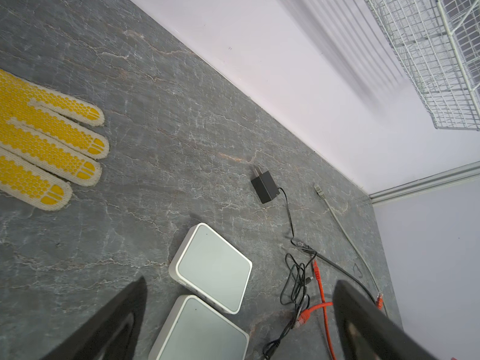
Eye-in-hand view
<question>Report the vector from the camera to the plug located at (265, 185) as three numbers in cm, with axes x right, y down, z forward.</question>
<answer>[5.6, 1.5, 38.1]</answer>
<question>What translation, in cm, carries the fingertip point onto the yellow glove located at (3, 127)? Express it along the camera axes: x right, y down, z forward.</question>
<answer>[-22.1, -9.5, 10.2]</answer>
